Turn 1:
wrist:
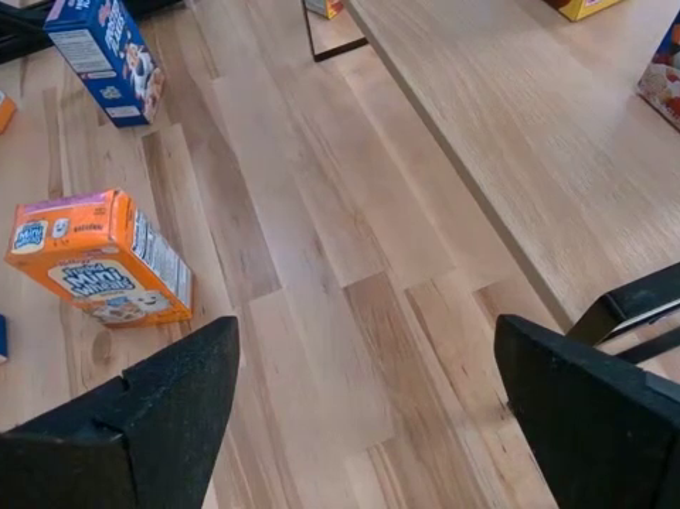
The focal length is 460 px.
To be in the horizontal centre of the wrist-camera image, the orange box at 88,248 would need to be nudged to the right.
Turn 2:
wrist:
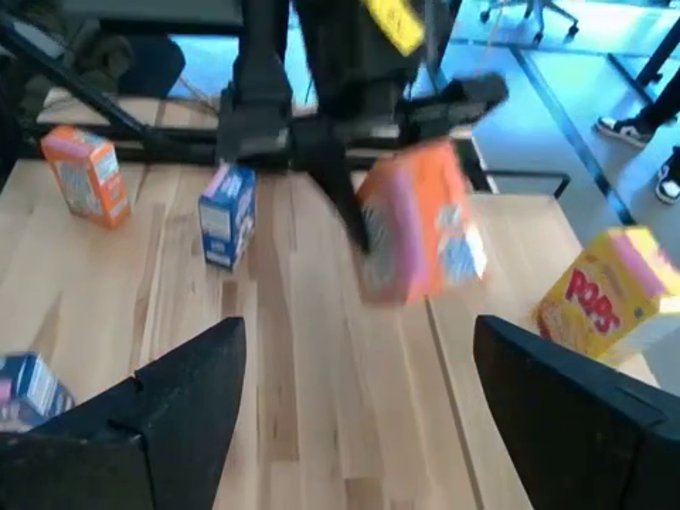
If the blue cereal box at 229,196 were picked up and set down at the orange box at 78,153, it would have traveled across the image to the left.
